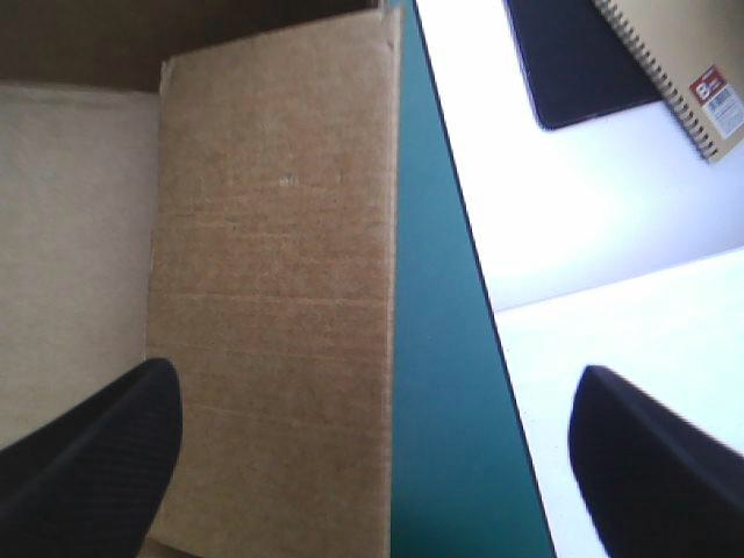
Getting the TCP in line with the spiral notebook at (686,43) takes 23.2 cm right and 6.6 cm up.
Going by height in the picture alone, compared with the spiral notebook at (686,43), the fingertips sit lower.
